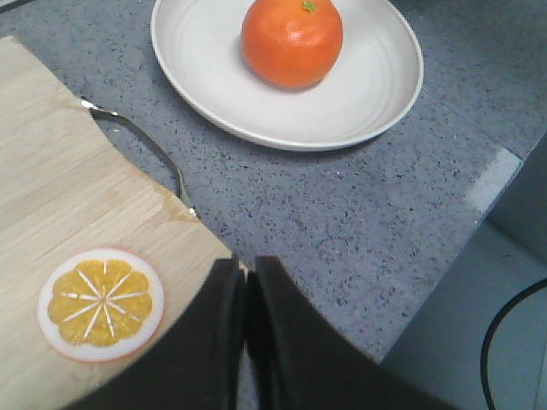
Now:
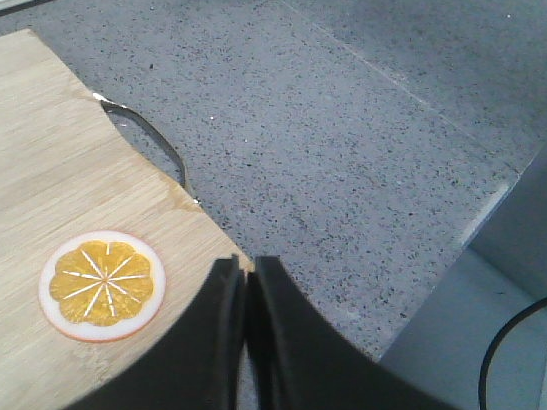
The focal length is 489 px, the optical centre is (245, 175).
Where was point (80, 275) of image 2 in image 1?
[78, 296]
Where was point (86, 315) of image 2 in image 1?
[86, 336]
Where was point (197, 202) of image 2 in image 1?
[193, 212]
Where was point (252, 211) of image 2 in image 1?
[250, 215]
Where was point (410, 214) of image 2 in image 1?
[411, 209]
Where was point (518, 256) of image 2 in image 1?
[526, 220]
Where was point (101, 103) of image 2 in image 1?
[91, 111]
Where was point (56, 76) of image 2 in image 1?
[44, 85]
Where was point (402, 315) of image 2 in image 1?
[403, 315]
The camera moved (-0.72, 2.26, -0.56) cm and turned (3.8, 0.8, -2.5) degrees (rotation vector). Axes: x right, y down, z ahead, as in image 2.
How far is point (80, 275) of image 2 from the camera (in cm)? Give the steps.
Same point in image 1: (78, 296)
Lens distortion: small
With the camera's turn undone = (78, 296) rotated by (-3.8, -0.8, 2.5) degrees = (61, 324)
Disparity in y = 324 − 275 = 49 px
Pixels from centre = 324 − 175 = 149 px
Depth = (focal length × move down − pixels from centre × move ahead) ÷ disparity = (489 × 2.26 − 149 × (-0.56)) ÷ 49 = (1105.14 − (-83.44)) ÷ 49 = 1188.58 ÷ 49 = 24.3 cm
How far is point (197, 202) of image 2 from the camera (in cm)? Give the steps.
Same point in image 1: (193, 212)
Lens distortion: small
With the camera's turn undone = (193, 212) rotated by (-3.8, -0.8, 2.5) degrees = (183, 242)
Disparity in y = 242 − 202 = 40 px
Pixels from centre = 242 − 175 = 67 px
Depth = (focal length × move down − pixels from centre × move ahead) ÷ disparity = (489 × 2.26 − 67 × (-0.56)) ÷ 40 = (1105.14 − (-37.52)) ÷ 40 = 1142.66 ÷ 40 = 28.6 cm
